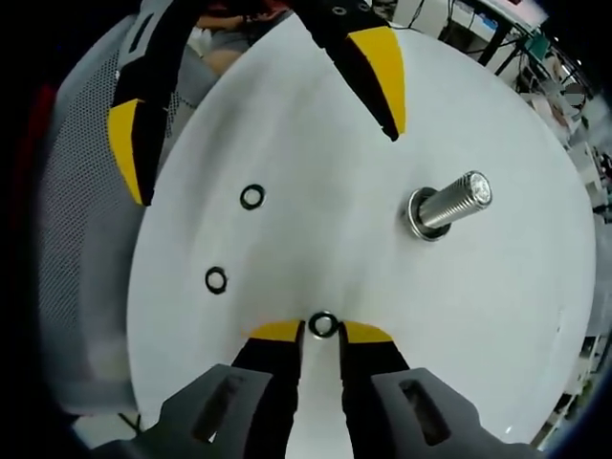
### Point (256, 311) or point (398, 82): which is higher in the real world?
Point (398, 82).

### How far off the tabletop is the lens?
Around 0.130 meters.

